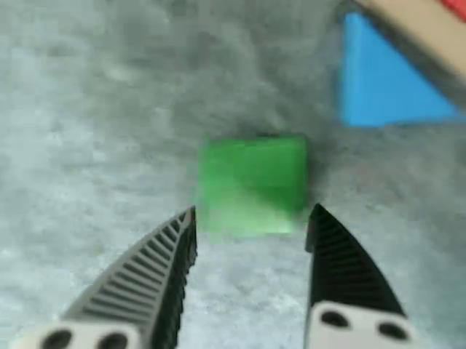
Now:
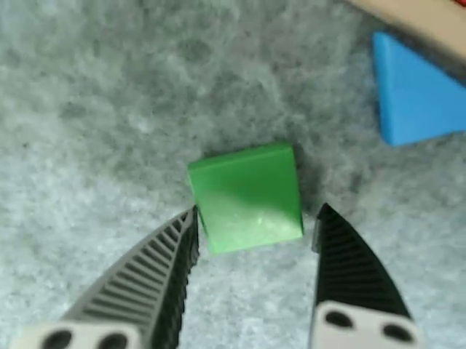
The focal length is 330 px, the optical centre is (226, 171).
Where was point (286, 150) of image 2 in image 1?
moved
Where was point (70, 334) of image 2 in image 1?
on the gripper
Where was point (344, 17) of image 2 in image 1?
out of view
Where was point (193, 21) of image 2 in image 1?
out of view
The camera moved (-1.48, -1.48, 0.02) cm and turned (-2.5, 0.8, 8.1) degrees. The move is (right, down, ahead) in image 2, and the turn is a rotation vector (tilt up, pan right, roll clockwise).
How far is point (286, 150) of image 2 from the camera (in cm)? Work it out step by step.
Match in image 1: it moved, so can't triangulate
Estimated depth ≈ 11.2 cm
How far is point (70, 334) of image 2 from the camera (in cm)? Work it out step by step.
Match in image 1: it moves with the camera, so can't triangulate
Estimated depth ≈ 7.1 cm
